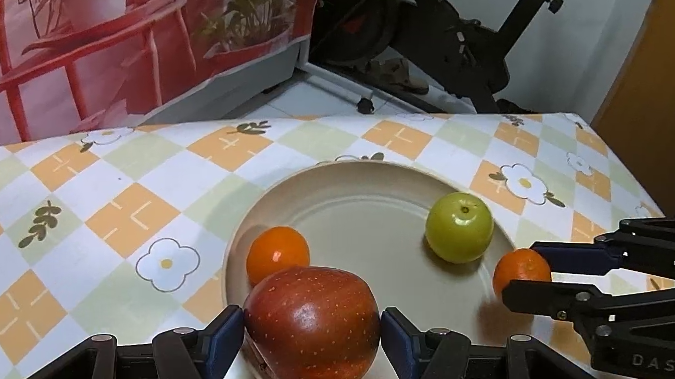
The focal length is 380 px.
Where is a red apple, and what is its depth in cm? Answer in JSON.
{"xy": [310, 319], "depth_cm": 13.1}
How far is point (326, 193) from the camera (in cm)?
27.0
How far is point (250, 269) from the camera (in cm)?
21.0
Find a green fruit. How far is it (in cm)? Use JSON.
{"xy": [461, 220], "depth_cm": 23.0}
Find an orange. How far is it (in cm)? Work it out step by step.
Pixel: (280, 247)
Opposite edges: (246, 263), (305, 241)
Size in the image = √((305 - 246)² + (263 - 241)²) = 63 px
Real size ≈ 3.8 cm
Depth = focal length × real size / size in the image = 380 × 3.8 / 63 = 22.9 cm
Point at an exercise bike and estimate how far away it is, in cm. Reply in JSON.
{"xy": [363, 14], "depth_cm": 108.3}
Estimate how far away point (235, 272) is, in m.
0.213
